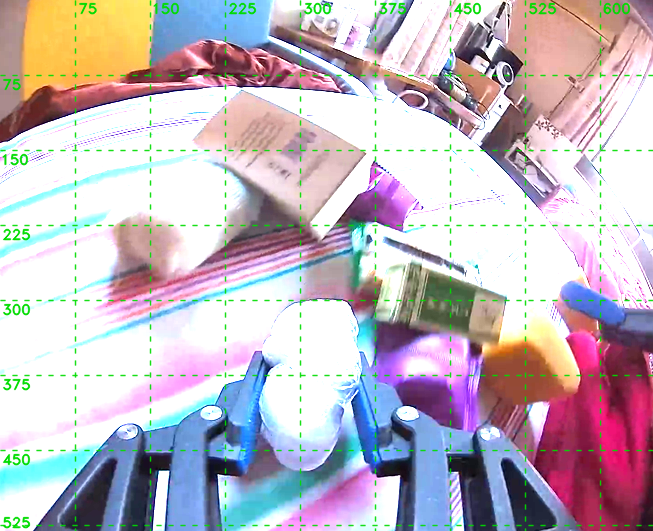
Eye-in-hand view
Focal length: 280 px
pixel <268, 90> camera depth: 0.33 m
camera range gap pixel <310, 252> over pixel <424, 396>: 0.06 m
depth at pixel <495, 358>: 0.14 m
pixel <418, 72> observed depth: 1.29 m
